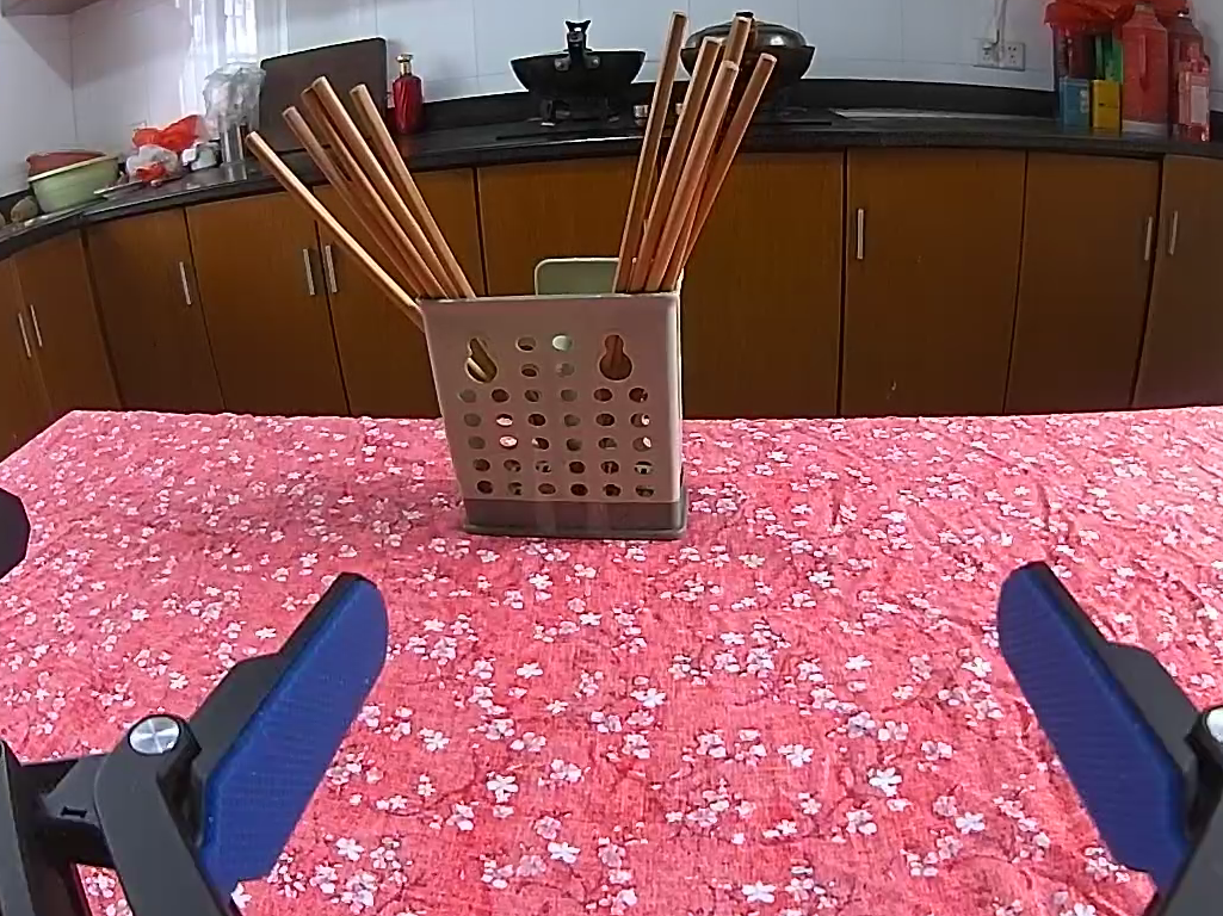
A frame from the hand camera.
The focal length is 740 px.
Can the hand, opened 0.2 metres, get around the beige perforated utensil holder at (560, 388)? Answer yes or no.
yes
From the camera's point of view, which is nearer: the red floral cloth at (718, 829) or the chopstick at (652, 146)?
the red floral cloth
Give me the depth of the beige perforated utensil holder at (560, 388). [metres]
0.366 metres
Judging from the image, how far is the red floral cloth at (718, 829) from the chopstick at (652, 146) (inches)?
10.8 inches
